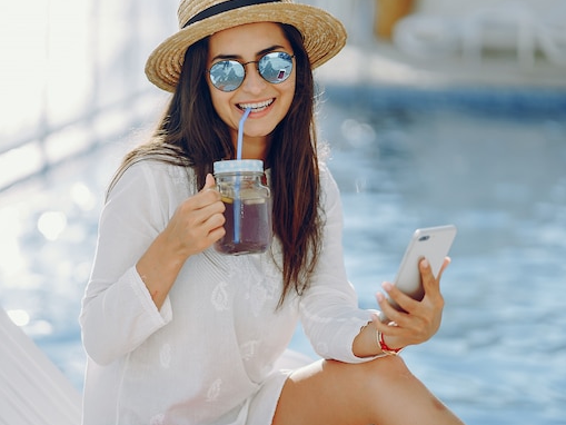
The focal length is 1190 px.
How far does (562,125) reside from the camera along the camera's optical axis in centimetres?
1094

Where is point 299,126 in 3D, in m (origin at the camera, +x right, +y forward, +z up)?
(0.03, 2.45, 0.18)

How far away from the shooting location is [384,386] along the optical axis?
2.23m

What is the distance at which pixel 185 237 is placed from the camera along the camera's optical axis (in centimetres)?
200

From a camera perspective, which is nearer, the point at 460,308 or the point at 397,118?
the point at 460,308

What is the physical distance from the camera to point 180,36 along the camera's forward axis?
2.24 metres

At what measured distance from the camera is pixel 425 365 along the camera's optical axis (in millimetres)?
4454

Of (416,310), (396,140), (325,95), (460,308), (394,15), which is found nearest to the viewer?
(416,310)

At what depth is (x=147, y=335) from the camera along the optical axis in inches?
83.6

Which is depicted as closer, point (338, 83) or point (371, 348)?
point (371, 348)

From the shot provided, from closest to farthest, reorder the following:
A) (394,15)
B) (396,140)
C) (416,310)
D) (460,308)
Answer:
(416,310) < (460,308) < (396,140) < (394,15)

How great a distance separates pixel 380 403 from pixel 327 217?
0.45 m

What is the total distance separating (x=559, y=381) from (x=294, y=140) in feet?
7.44

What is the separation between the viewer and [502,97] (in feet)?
39.1

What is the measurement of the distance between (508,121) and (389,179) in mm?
3327

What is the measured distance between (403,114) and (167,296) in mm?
9468

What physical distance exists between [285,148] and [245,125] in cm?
16

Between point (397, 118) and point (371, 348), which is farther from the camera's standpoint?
point (397, 118)

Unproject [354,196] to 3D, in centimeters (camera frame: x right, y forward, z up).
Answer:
(45, 743, 10)

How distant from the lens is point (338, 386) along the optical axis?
7.51 ft

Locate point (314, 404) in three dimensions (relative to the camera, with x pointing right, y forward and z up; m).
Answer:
(0.06, 2.33, -0.38)

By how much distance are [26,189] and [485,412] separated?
3.78 m

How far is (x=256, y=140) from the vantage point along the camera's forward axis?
2.44m
